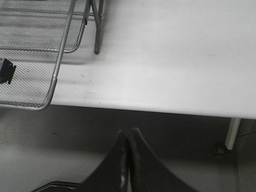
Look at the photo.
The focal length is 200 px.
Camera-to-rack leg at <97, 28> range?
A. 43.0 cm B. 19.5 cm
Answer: A.
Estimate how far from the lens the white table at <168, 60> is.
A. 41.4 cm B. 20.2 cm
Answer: A.
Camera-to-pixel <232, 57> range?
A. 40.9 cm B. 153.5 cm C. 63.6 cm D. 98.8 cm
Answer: A.
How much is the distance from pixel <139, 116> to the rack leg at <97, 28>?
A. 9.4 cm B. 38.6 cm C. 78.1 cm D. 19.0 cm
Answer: C.
